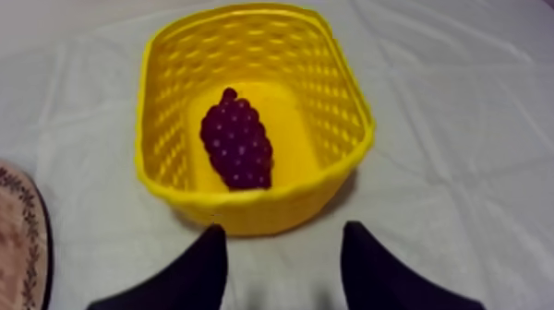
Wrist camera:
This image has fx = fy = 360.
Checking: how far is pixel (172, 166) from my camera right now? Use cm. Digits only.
30.7
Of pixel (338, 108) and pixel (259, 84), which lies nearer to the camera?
pixel (338, 108)
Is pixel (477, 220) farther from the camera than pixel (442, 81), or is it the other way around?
pixel (442, 81)
